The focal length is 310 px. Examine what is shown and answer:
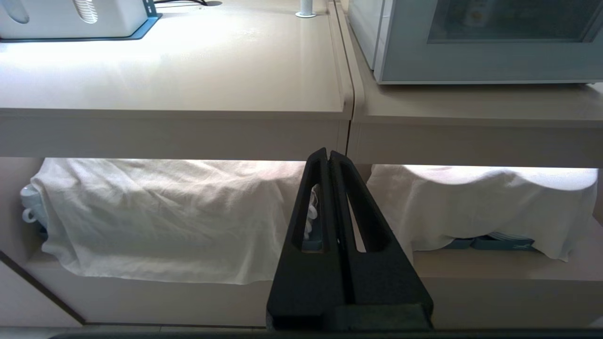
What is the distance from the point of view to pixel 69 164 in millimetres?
812

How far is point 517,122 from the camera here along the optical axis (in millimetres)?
460

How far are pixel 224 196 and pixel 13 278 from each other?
629 millimetres

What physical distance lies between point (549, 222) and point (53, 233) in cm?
127.6

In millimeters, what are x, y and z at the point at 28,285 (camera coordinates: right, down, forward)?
(-760, 314, 855)

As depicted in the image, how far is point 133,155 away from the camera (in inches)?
20.58

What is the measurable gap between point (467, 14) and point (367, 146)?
0.233 m

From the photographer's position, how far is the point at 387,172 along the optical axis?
0.791 m

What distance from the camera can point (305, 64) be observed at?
0.583 meters

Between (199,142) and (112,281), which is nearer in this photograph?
(199,142)

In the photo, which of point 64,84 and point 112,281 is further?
point 112,281

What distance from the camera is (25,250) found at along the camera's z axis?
0.823 meters

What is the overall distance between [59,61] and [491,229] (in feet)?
3.407

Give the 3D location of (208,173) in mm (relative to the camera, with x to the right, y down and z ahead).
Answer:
(-239, 2, 796)

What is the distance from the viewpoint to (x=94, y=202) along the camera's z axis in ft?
2.622

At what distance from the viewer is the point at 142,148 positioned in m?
0.510

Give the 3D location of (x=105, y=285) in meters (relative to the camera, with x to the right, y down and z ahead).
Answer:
(-0.557, 0.319, 0.870)

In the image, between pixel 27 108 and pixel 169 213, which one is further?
pixel 169 213

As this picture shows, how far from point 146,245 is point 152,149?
1.404ft

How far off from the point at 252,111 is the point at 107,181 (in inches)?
22.34

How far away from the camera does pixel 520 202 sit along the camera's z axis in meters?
0.725

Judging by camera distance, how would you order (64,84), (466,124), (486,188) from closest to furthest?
(466,124), (64,84), (486,188)

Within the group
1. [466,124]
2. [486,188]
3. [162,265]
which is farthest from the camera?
[162,265]
